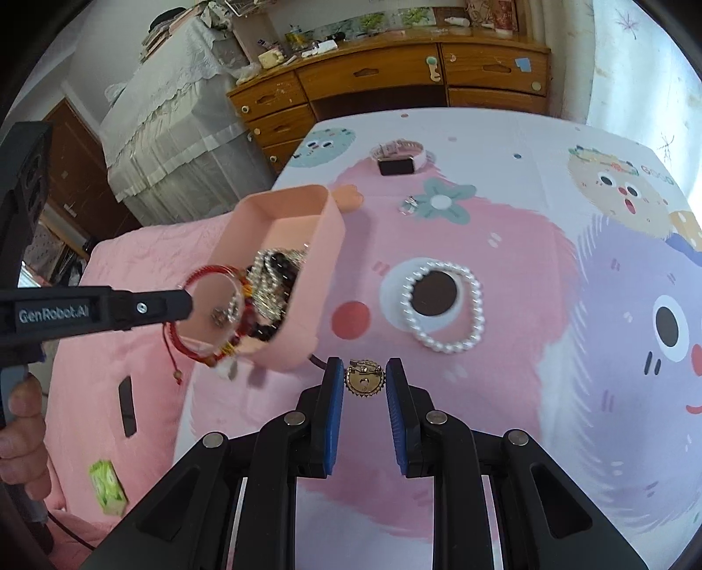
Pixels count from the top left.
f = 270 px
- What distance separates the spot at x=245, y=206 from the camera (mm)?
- 287 mm.
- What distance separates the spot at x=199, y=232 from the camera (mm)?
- 610 mm.
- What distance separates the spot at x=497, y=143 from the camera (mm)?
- 286 mm.
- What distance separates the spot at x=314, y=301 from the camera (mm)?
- 219 mm.
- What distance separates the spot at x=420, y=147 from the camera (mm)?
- 288 mm.
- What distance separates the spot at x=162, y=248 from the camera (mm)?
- 659 mm.
